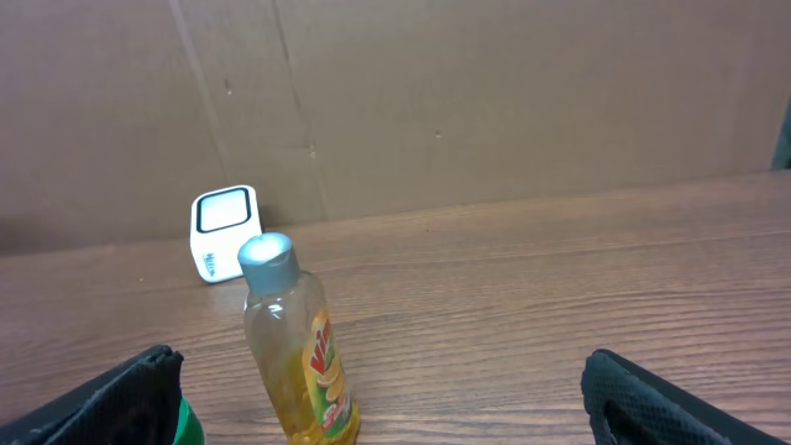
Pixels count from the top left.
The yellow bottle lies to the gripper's left.
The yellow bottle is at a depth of twenty-three centimetres.
